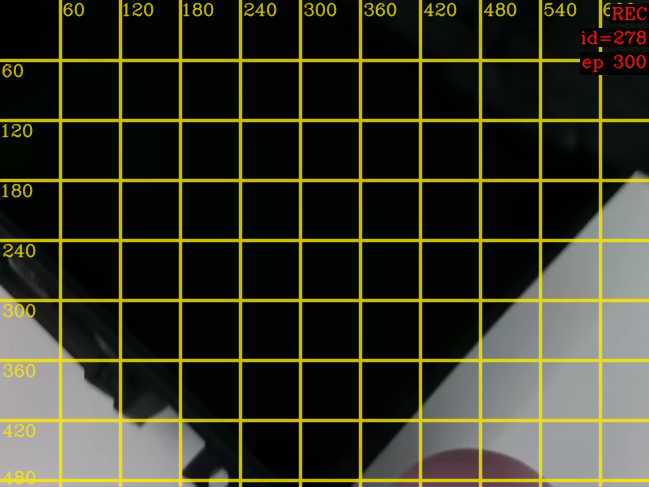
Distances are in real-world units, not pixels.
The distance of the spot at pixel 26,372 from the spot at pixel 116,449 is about 4.9 cm.
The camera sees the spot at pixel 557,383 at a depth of 35.1 cm.
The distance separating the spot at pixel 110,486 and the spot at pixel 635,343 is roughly 22.7 cm.
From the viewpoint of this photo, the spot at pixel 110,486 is 31.7 cm away.
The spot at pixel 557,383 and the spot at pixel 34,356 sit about 21.9 cm from each other.
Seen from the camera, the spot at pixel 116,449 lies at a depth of 32.1 cm.
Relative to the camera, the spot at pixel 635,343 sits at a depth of 36.0 cm.
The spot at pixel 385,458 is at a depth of 33.4 cm.
